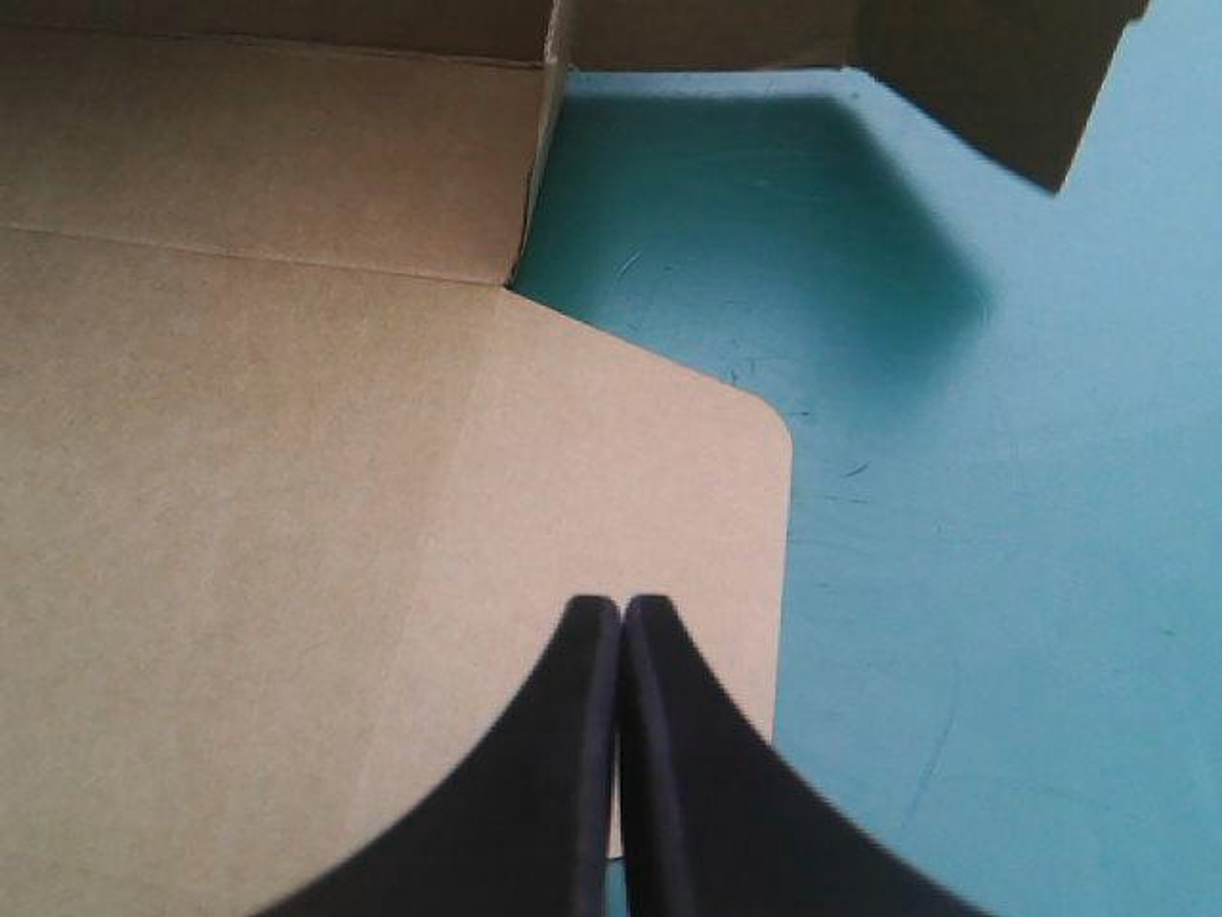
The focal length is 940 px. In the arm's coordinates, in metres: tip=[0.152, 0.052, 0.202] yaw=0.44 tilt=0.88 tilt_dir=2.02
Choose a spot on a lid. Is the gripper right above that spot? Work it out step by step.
Lid: at (289, 480)
Going straight down, the gripper lands at: (615, 801)
Error right in the image ≈ -0.094 m
Error up in the image ≈ 0.083 m
Image right, in the arm's axes = (cos(yaw), sin(yaw)) = (cos(0.44), sin(0.44)) = (0.905, 0.426)
Image up, in the arm's axes = (-sin(yaw), cos(yaw)) = (-0.426, 0.905)
Move = error right · image right + error up · image up = -0.094 · (0.905, 0.426) + 0.083 · (-0.426, 0.905) = (-0.120, 0.035) m
Target = tip + move = (0.152, 0.052) + (-0.120, 0.035) = (0.032, 0.087) m
Distance to move = √((-0.120)² + 0.035²) = 0.125 m
Lined up (within 0.02 m)? 0.125 ≥ 0.02, so no
